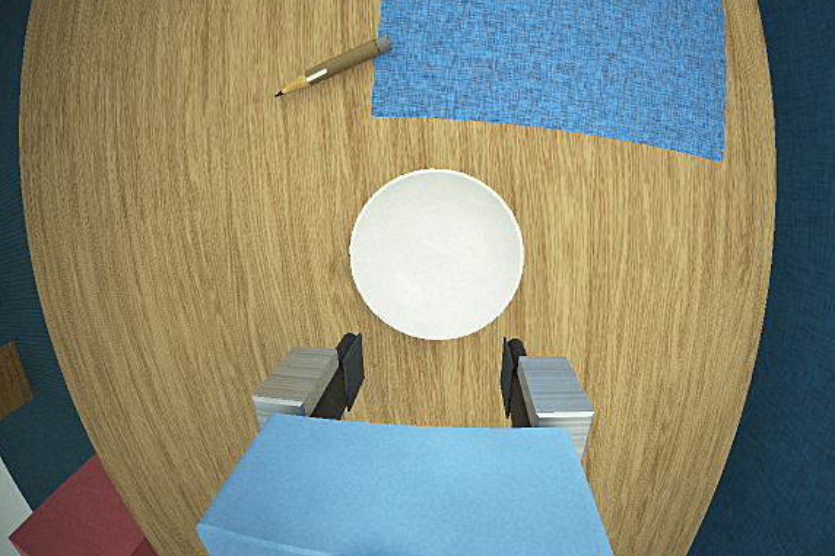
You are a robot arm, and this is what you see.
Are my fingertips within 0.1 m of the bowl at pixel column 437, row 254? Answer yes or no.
No
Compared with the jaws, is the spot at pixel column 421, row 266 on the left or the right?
Left
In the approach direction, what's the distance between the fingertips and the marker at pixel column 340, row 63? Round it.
23 cm
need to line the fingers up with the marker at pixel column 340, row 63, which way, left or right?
Left
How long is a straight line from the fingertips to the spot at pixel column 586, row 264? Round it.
28 cm
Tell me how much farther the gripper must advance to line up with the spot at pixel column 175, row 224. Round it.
25 cm
